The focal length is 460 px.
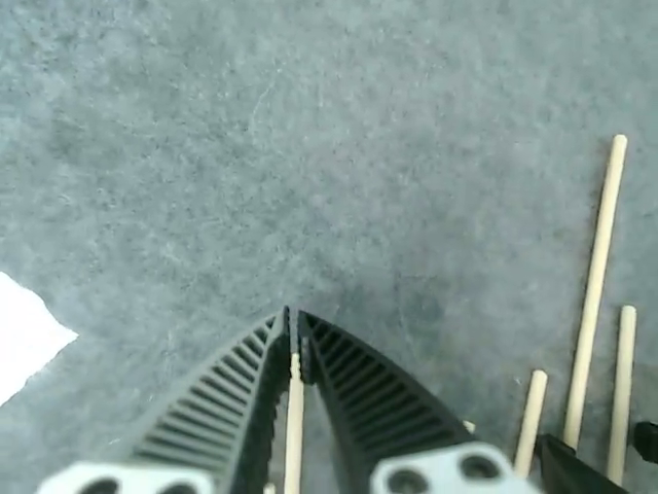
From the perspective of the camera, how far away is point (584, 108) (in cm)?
21.6

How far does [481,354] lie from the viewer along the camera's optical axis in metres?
0.194

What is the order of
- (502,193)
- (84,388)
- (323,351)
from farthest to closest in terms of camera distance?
1. (502,193)
2. (84,388)
3. (323,351)

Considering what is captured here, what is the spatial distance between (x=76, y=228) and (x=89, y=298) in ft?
0.078

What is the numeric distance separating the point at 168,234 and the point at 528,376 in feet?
0.520

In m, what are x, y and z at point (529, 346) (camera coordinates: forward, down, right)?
(0.201, 0.042, 0.087)

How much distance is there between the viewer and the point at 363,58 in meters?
0.187

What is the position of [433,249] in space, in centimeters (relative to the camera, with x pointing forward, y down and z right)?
(19.1, 0.1, 4.4)

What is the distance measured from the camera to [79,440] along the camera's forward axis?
0.153 metres

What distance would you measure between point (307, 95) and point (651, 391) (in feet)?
0.679

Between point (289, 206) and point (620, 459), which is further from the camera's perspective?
point (620, 459)

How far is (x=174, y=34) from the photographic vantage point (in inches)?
6.63

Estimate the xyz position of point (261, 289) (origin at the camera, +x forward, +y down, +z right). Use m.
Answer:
(0.171, 0.015, -0.024)

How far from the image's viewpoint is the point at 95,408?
0.155m

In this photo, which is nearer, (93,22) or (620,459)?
(93,22)

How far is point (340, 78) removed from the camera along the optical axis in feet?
0.605

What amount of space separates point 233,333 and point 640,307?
0.187 m

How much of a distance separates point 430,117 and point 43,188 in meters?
0.147

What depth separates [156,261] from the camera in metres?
0.162

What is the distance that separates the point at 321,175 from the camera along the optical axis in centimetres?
18.0

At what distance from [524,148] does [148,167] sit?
6.16 inches

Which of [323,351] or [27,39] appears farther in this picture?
[27,39]

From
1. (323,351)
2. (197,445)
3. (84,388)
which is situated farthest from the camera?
(84,388)
